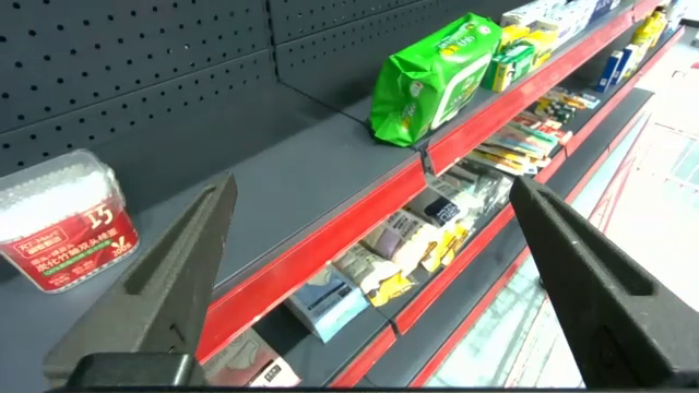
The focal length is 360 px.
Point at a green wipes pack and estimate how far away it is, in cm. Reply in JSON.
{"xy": [430, 75], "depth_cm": 37.8}
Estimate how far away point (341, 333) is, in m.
0.724
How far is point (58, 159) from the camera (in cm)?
30.5
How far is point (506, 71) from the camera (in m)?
0.535
